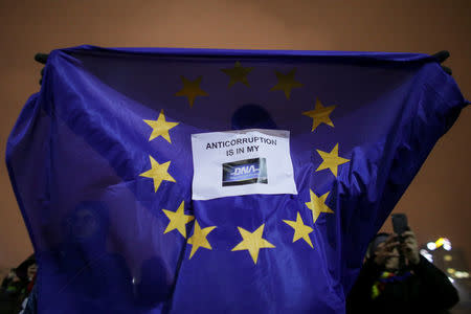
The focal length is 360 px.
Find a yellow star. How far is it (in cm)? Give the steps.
Pixel: (252, 242)
Edges: (232, 249), (272, 244)
Span in the image = sqrt((272 - 232)^2 + (249 - 244)^2) = 40 px
Physical span ≈ 12.0 cm
Distance = focal length * physical span / span in the image = 360 * 12.0 / 40 = 108.0 cm
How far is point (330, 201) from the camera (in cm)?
115.9
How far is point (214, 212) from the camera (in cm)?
113.3
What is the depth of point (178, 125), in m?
1.216
